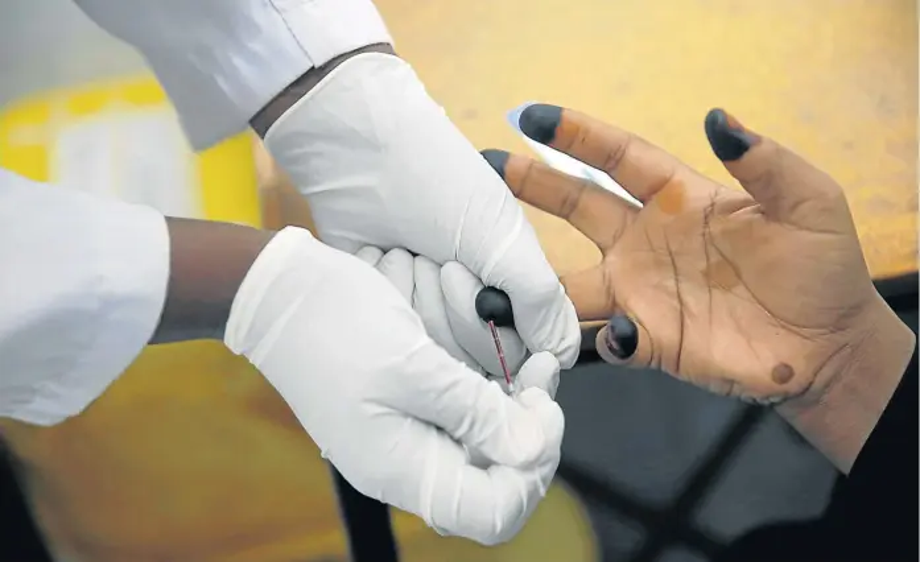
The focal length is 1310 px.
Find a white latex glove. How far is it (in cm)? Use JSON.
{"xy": [394, 393], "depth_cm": 54.7}
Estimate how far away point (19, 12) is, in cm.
80.5
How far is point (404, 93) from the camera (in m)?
0.638
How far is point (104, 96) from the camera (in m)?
0.776
